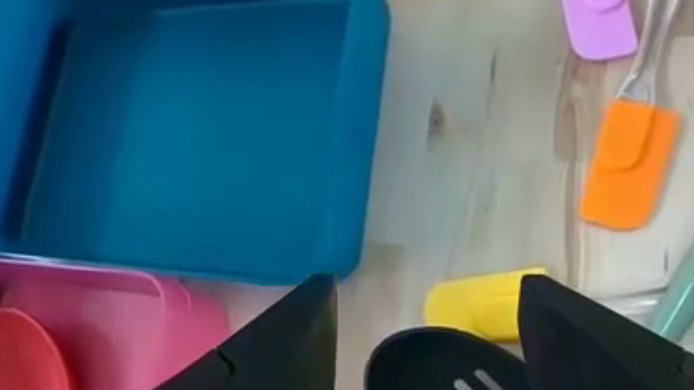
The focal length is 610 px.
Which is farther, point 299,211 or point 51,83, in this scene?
point 51,83

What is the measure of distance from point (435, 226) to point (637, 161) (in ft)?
0.328

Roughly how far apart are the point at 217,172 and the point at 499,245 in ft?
0.554

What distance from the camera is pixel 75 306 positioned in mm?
372

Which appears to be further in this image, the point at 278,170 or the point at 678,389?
the point at 278,170

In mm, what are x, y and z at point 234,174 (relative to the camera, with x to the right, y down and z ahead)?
(-65, -12, 355)

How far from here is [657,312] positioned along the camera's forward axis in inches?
10.08

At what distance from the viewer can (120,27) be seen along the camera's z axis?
0.414 meters

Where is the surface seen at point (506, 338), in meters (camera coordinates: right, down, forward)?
(0.073, 0.066, 0.274)

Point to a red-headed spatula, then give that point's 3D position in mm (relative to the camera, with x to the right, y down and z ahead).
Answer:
(17,366), at (-190, 99, 355)

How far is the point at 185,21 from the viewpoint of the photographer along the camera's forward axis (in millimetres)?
395

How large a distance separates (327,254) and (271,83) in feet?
0.446

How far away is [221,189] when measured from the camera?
35.6cm

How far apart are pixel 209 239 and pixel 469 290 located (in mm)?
152

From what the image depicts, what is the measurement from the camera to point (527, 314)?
0.331 ft

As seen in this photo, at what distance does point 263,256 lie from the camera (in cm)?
33.4

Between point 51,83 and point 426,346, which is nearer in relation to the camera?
point 426,346

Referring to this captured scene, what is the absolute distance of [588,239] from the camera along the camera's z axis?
27.7 cm
